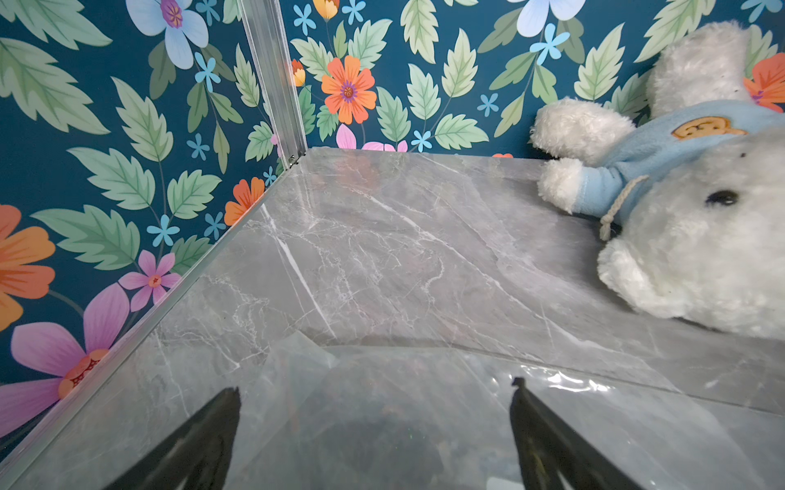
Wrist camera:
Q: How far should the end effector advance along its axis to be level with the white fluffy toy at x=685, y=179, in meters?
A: 0.125 m
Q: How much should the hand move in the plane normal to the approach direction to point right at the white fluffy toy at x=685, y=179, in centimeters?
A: right by 21.1 cm, then up by 4.2 cm
